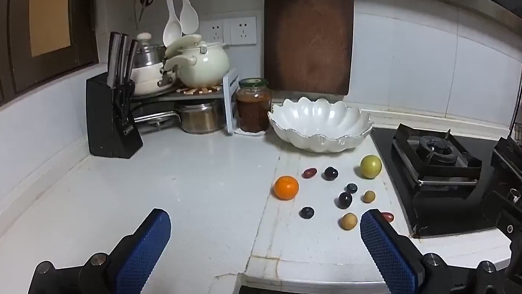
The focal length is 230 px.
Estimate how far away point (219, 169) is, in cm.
50.7
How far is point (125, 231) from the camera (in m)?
0.333
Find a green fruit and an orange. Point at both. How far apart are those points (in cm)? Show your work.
Green fruit: at (371, 165), depth ≈ 43.5 cm
Orange: at (285, 187), depth ≈ 40.0 cm
Offset in the image plane ≈ 18.4 cm
Depth offset = 43.5 - 40.0 = 3.5 cm
Distance = sqrt(offset in the image plane^2 + depth offset^2) = sqrt(18.4^2 + 3.5^2) = 18.7 cm
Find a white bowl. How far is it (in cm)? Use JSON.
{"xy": [319, 125], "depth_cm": 68.4}
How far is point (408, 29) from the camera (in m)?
0.557
